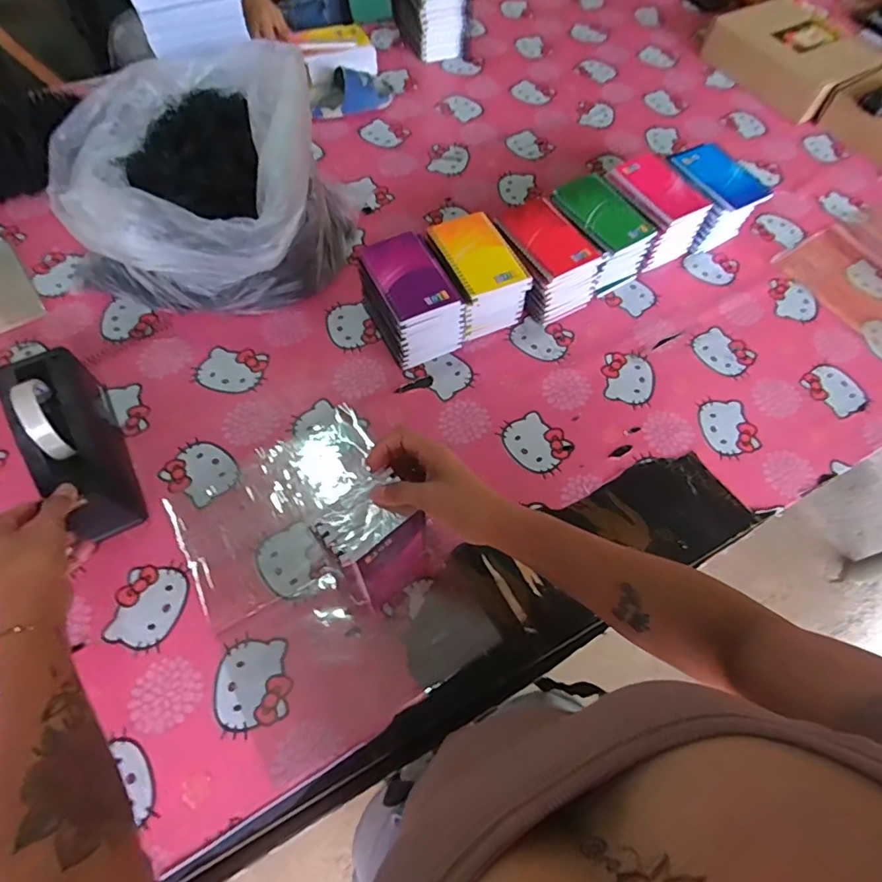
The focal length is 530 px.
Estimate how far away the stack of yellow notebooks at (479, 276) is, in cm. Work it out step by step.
Edge pixels: (466, 214), (507, 328)
Physical size ~ 16.4 cm
Size in pixels = sqrt((507 - 466)**2 + (328 - 214)**2) = 121 px
Depth = focal length * physical size / size in pixels = 530 * 16.4 / 121 = 71.8 cm
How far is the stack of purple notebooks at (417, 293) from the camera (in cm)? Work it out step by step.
Edge pixels: (379, 241), (440, 357)
Physical size ~ 17.0 cm
Size in pixels = sqrt((440 - 379)**2 + (357 - 241)**2) = 131 px
Depth = focal length * physical size / size in pixels = 530 * 17.0 / 131 = 68.8 cm
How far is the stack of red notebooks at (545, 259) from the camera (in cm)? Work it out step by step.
Edge pixels: (535, 198), (576, 311)
Physical size ~ 16.8 cm
Size in pixels = sqrt((576 - 535)**2 + (311 - 198)**2) = 120 px
Depth = focal length * physical size / size in pixels = 530 * 16.8 / 120 = 74.2 cm
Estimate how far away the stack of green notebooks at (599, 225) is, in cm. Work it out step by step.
Edge pixels: (585, 175), (633, 279)
Physical size ~ 16.7 cm
Size in pixels = sqrt((633 - 585)**2 + (279 - 175)**2) = 115 px
Depth = focal length * physical size / size in pixels = 530 * 16.7 / 115 = 77.0 cm
